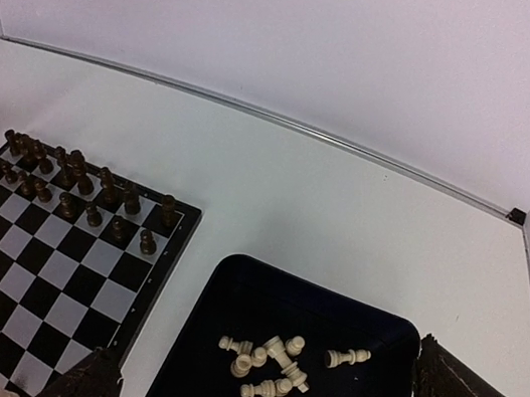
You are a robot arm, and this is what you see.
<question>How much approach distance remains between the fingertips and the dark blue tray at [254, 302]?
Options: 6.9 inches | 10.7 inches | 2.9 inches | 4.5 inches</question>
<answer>6.9 inches</answer>
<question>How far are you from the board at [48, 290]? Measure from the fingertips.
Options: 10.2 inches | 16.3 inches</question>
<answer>10.2 inches</answer>
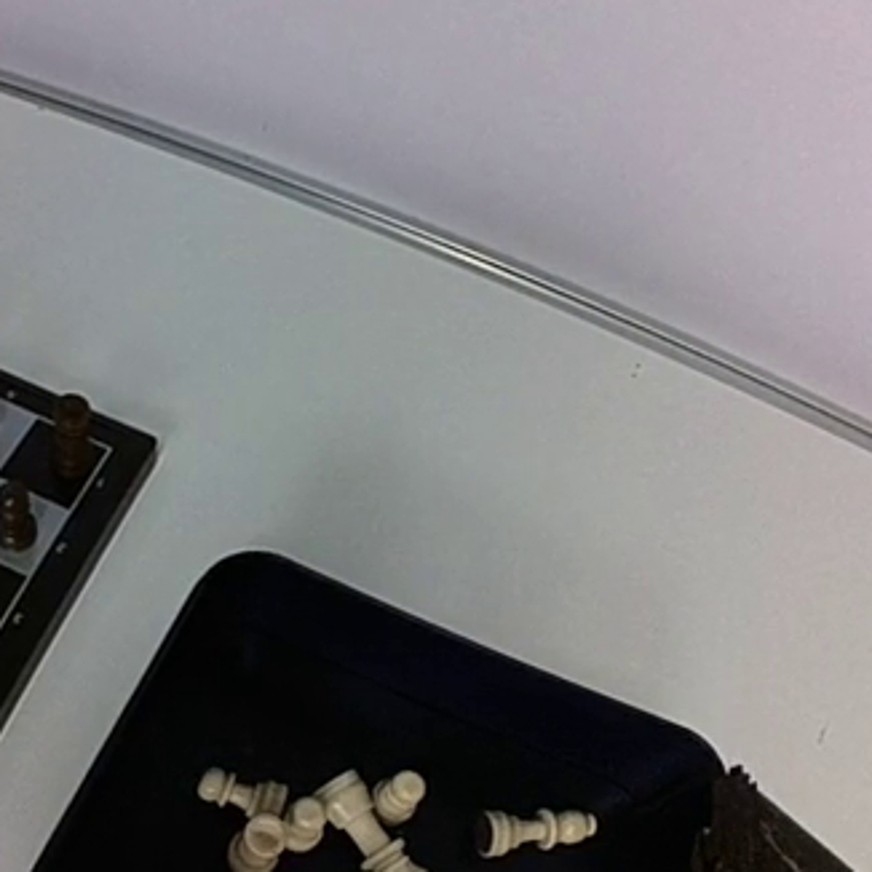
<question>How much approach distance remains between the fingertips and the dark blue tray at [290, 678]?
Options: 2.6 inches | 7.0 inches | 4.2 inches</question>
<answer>7.0 inches</answer>
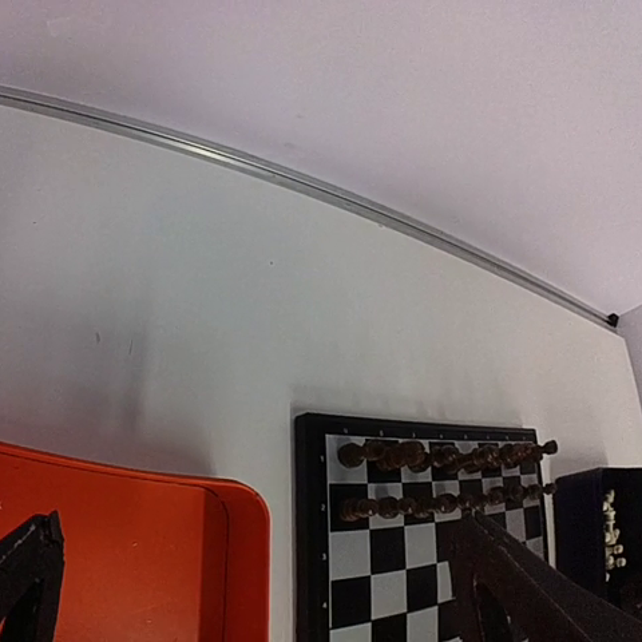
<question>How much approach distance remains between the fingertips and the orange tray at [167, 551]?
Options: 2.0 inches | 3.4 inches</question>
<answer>3.4 inches</answer>
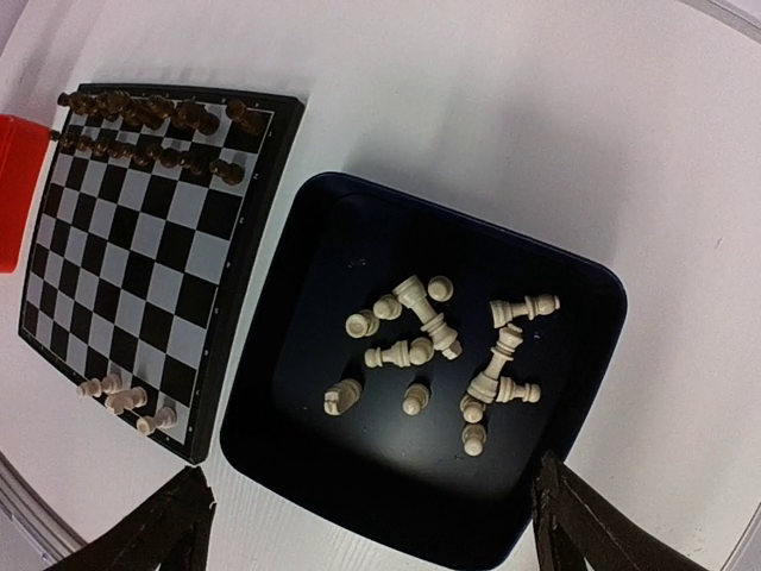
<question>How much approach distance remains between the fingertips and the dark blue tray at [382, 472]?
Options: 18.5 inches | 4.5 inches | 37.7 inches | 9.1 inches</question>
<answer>4.5 inches</answer>
